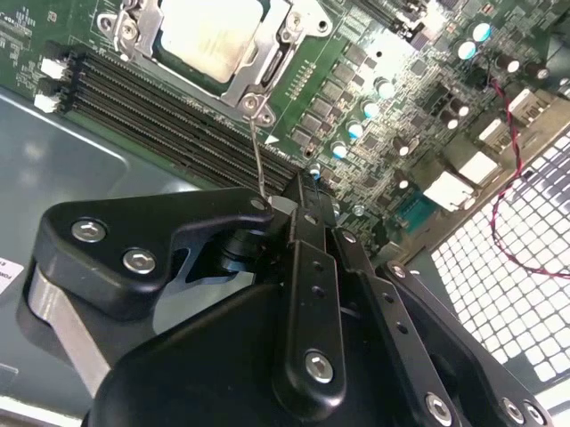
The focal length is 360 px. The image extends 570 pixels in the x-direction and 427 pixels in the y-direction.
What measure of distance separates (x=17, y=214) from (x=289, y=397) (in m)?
0.255

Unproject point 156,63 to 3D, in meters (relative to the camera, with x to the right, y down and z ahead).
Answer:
(-0.066, -0.078, 0.184)

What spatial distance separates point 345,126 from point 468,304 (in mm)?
112

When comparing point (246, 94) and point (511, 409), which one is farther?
point (246, 94)

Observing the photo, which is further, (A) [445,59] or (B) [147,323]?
(A) [445,59]

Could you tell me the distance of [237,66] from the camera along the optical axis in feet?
0.590

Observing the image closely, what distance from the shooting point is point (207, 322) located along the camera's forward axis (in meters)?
0.069

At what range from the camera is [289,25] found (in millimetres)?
170

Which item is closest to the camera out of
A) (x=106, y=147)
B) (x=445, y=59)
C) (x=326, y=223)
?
(x=326, y=223)

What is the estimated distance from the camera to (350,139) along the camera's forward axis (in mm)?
205

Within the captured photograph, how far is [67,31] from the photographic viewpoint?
18.0 centimetres

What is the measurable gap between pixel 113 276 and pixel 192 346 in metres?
0.019

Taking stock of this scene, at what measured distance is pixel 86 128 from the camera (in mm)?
208

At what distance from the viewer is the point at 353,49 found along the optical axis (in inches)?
6.85

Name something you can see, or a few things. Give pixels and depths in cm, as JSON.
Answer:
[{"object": "thin lever", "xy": [258, 157], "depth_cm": 21.0}, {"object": "cpu", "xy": [209, 32], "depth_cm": 17.1}, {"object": "shut cover", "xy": [268, 55], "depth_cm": 17.7}]

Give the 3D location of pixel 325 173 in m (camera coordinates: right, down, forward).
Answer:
(0.026, -0.023, 0.216)

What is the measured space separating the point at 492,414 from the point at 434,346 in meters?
0.023

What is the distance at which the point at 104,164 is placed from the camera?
0.678ft
